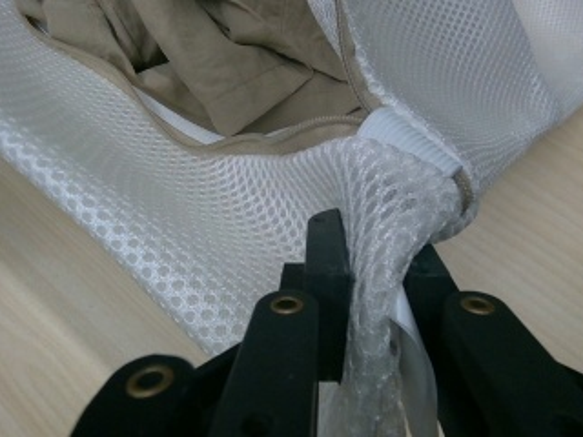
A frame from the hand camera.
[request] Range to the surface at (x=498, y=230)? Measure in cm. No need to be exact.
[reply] Around 26 centimetres.
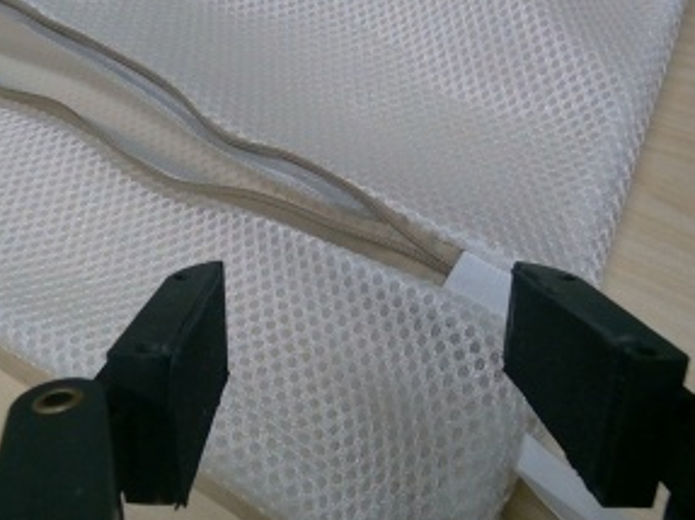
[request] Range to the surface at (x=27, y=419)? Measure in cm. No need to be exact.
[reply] Around 6 centimetres.
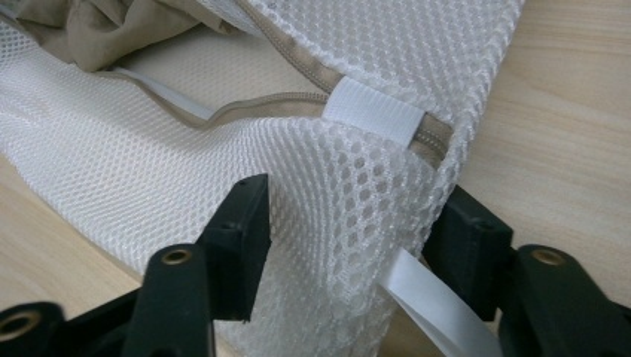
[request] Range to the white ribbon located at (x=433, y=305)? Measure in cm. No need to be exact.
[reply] Around 7 centimetres.
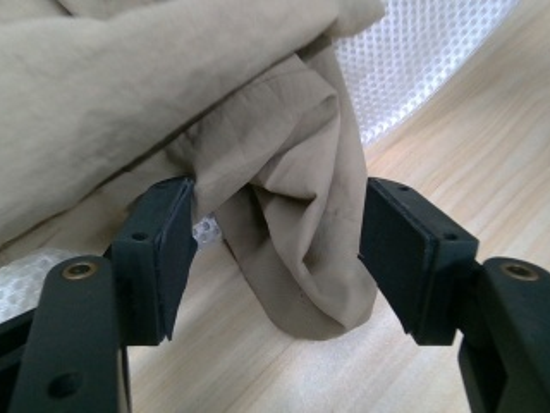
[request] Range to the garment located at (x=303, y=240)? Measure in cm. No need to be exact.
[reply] Around 11 centimetres.
